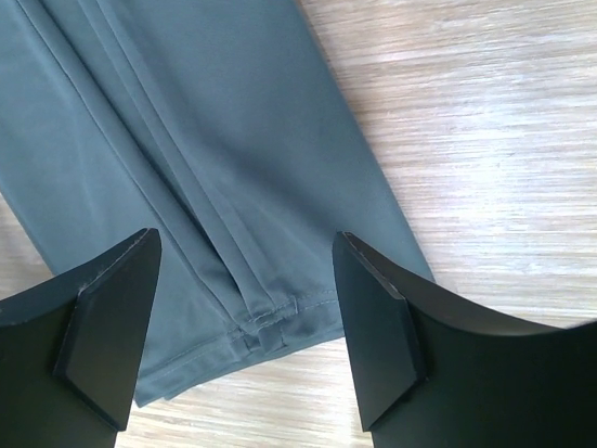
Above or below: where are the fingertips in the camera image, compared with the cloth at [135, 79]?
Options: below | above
below

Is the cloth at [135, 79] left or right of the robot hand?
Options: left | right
left

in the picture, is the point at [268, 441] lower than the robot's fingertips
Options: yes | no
yes

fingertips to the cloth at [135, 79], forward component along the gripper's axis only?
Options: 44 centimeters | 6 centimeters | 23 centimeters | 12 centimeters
12 centimeters

